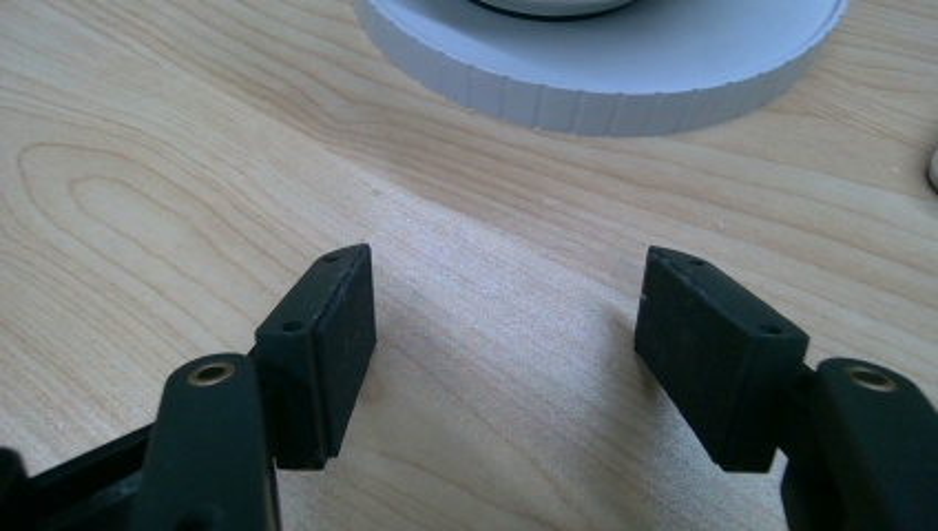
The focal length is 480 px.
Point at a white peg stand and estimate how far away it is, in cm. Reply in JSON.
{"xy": [662, 67], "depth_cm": 13.0}
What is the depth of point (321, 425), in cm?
6.7
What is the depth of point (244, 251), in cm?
11.8
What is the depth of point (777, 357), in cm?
6.4
